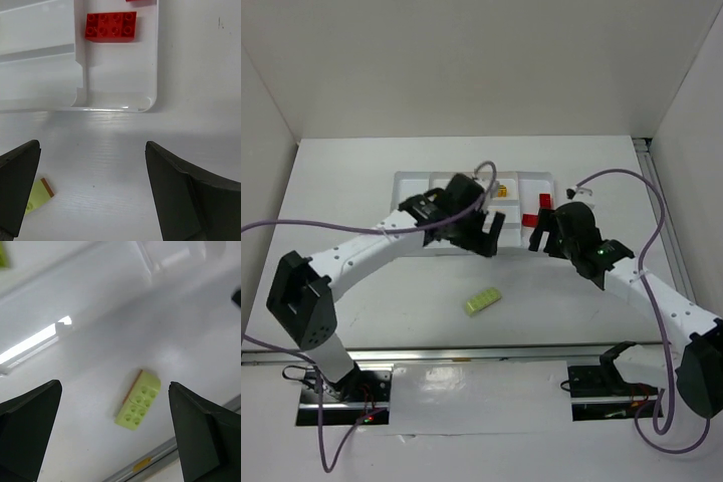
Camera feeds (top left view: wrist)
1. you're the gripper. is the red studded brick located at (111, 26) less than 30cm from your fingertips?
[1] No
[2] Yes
2
